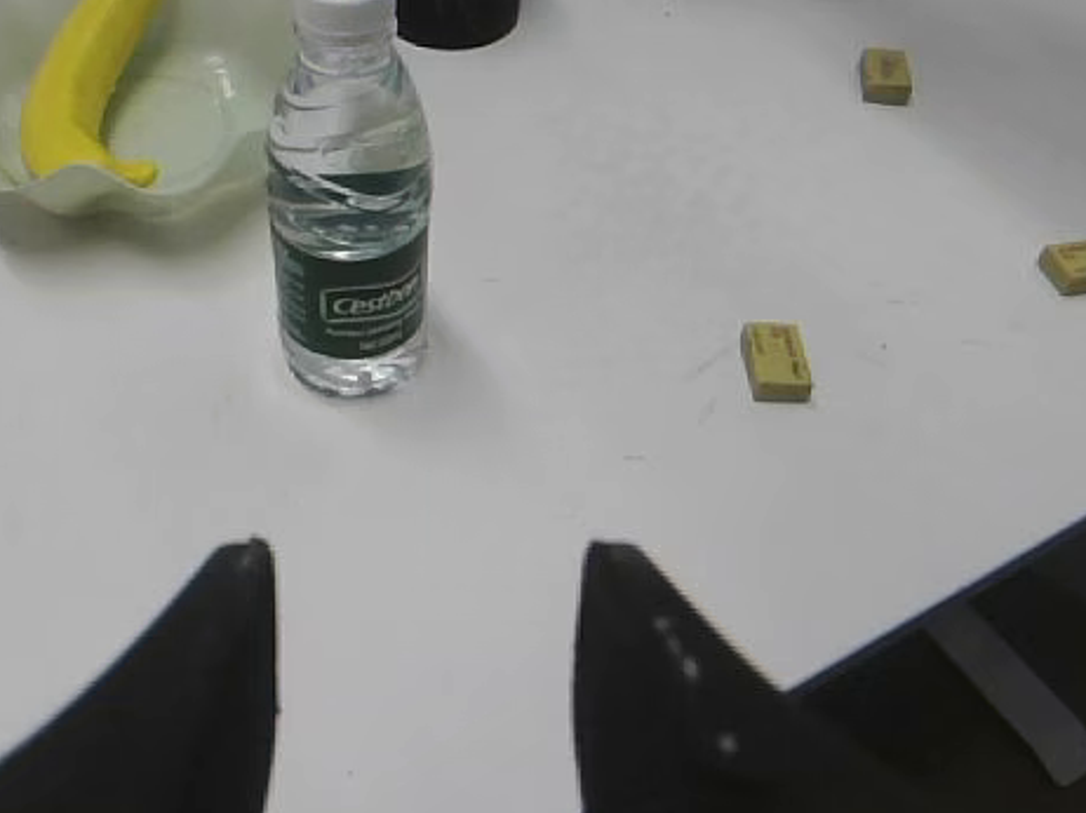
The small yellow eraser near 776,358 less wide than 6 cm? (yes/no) Yes.
